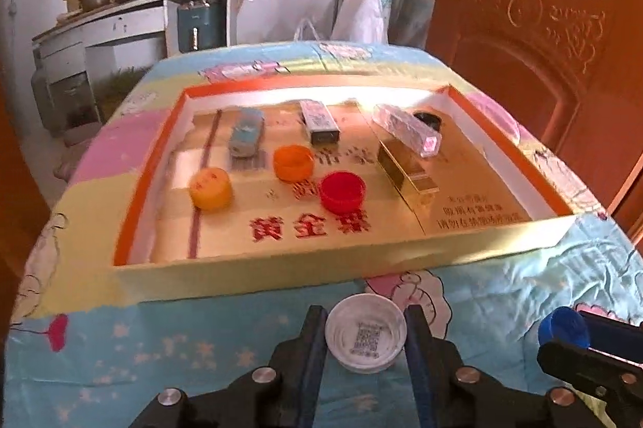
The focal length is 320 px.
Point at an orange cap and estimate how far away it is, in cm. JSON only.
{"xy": [293, 162], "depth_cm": 21.7}
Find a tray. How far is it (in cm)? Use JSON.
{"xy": [319, 272], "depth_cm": 16.2}
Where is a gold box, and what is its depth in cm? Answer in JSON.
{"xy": [408, 171], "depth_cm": 22.1}
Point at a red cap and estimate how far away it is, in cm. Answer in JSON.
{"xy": [342, 192], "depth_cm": 21.2}
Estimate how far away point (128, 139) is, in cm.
24.4
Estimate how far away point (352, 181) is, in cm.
21.5
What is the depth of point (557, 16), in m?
0.469
